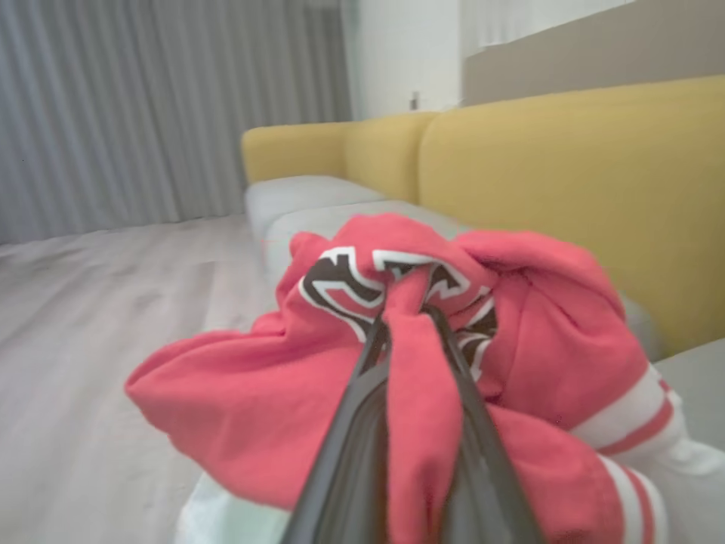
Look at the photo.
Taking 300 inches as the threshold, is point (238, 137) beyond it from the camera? no
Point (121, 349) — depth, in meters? Roughly 1.29 meters.
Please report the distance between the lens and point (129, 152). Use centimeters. Estimated at 307 centimeters.
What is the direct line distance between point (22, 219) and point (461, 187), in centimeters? About 340 centimeters apart.
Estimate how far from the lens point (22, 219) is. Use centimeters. It's about 300 centimeters away.
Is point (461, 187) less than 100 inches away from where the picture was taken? yes
